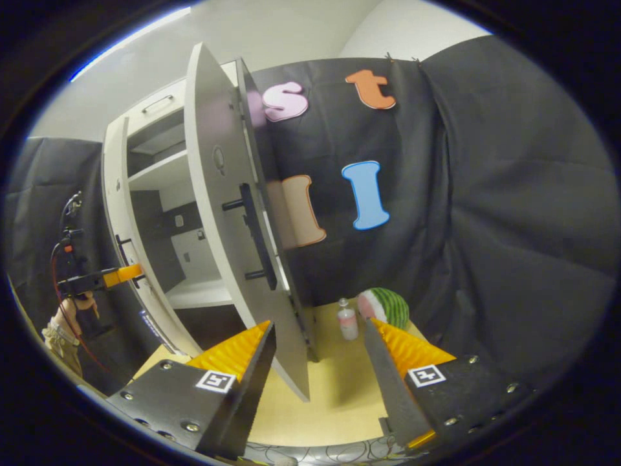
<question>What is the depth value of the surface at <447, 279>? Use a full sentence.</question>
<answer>Relative to the camera, the surface at <447, 279> sits at a depth of 61.7cm.</answer>
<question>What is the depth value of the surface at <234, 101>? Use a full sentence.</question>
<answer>Relative to the camera, the surface at <234, 101> sits at a depth of 31.8cm.</answer>
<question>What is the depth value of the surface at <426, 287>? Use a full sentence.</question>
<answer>Relative to the camera, the surface at <426, 287> sits at a depth of 69.1cm.</answer>
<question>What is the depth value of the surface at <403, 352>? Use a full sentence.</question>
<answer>Relative to the camera, the surface at <403, 352> sits at a depth of 8.4cm.</answer>
